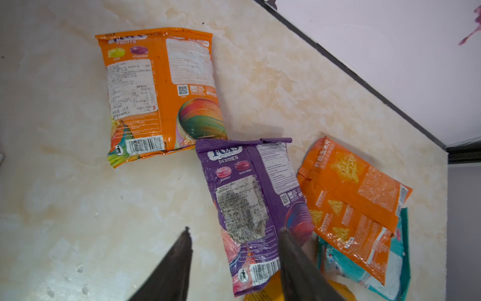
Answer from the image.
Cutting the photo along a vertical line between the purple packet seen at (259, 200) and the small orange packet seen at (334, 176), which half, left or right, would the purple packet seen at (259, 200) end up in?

Left

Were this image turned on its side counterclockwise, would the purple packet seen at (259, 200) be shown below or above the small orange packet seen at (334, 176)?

Below

